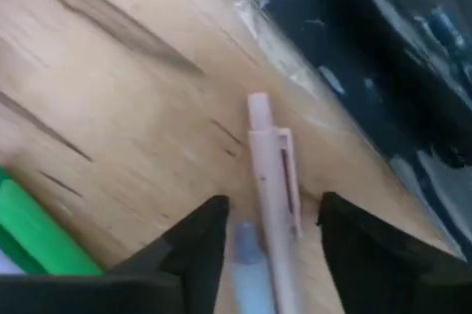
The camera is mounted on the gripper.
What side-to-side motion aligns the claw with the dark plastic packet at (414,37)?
In the left-right direction, the dark plastic packet at (414,37) is displaced from the claw by 4.1 cm right.
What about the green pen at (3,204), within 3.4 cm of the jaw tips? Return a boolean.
False
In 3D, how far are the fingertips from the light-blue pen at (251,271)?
From the fingertips, the distance to the light-blue pen at (251,271) comes to 2.6 cm.
